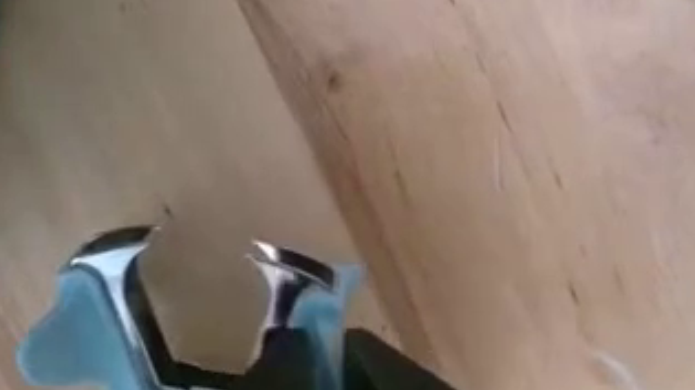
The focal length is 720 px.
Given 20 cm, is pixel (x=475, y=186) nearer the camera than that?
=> Yes
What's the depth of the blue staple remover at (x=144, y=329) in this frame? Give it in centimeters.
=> Somewhere near 12.7 cm.
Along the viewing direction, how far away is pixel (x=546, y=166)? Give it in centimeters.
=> Roughly 13.2 cm from the viewpoint.
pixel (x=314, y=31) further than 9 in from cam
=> No
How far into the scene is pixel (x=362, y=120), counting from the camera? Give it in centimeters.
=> Roughly 13.2 cm.
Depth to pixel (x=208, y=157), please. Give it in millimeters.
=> The depth is 134 mm.
